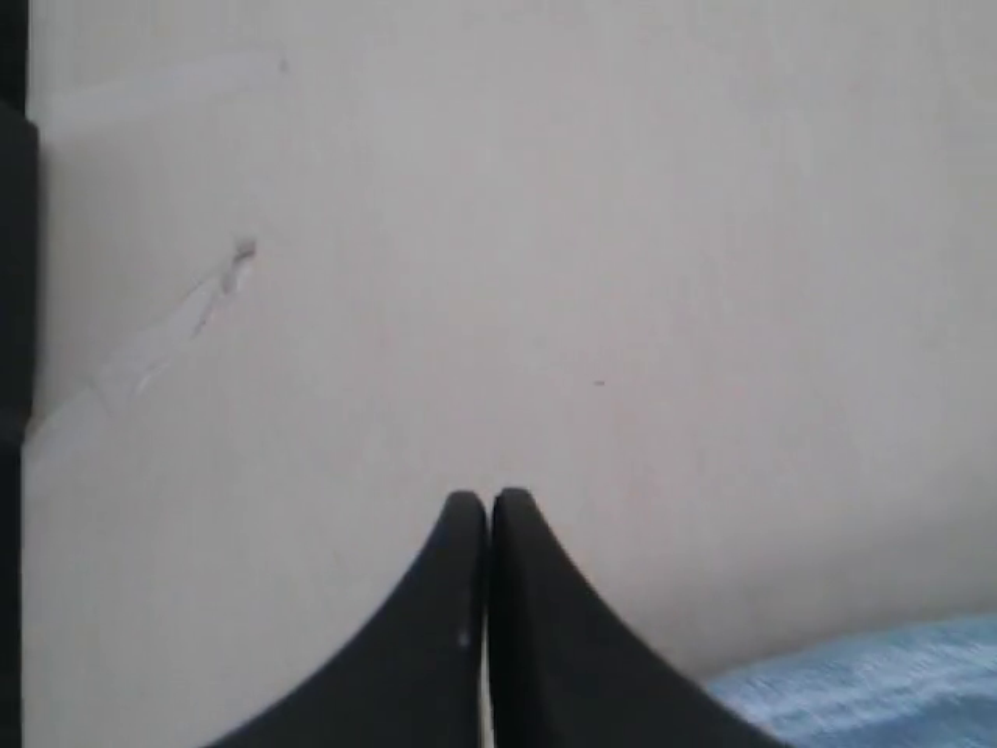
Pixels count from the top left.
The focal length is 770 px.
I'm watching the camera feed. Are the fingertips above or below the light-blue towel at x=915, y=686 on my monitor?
above
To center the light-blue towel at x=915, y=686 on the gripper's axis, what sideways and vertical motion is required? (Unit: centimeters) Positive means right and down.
+11.5, +8.9
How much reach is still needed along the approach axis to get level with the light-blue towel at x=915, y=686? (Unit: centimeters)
6.2
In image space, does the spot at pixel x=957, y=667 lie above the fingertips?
no
